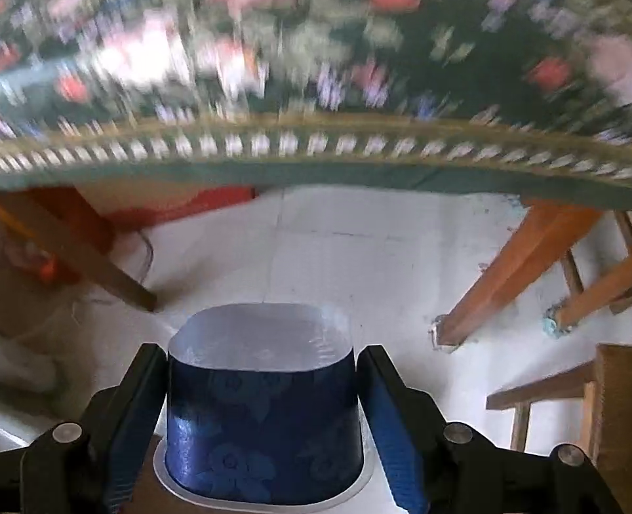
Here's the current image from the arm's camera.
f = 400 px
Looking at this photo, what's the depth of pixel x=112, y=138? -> 9in
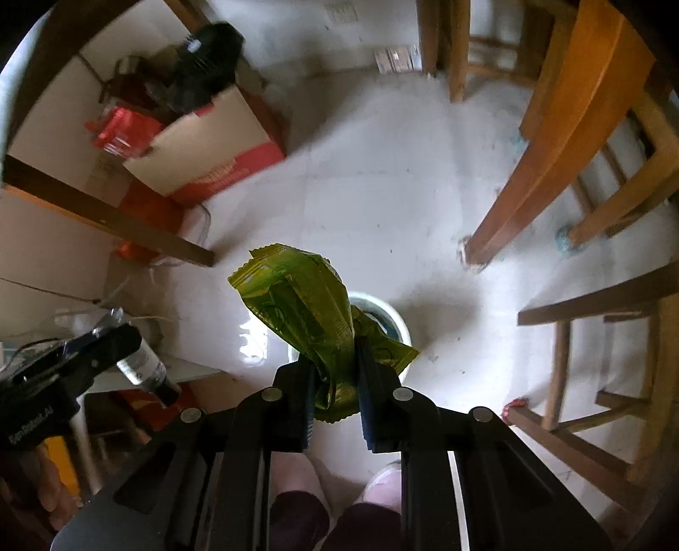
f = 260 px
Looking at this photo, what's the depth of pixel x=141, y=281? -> 29in
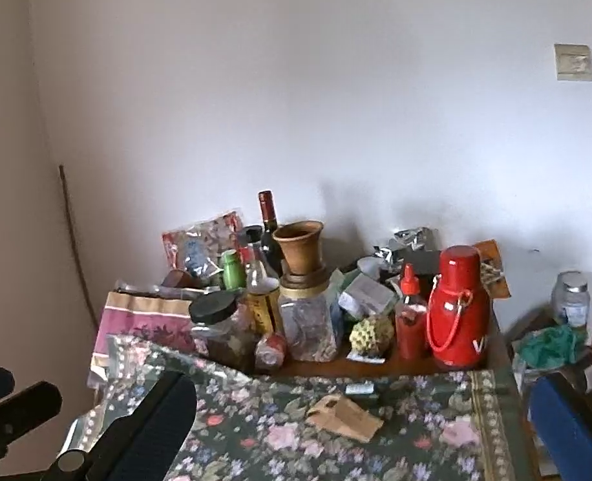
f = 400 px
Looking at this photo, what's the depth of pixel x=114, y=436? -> 3in
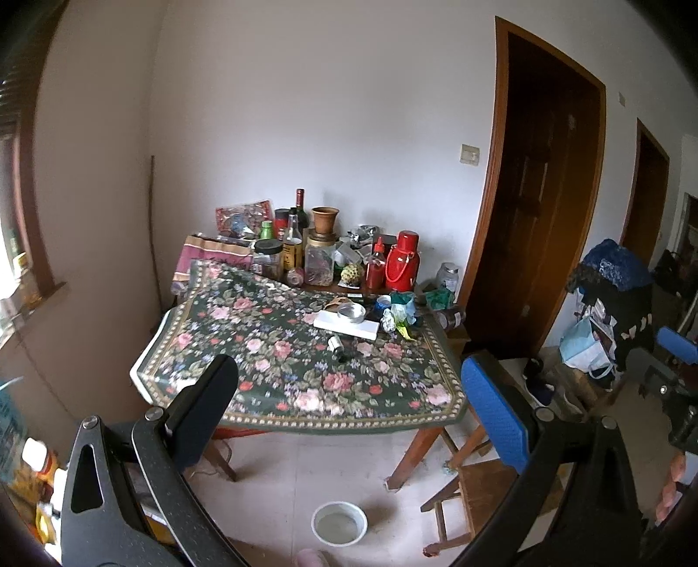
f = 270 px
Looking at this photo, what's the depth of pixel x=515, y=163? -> 63in
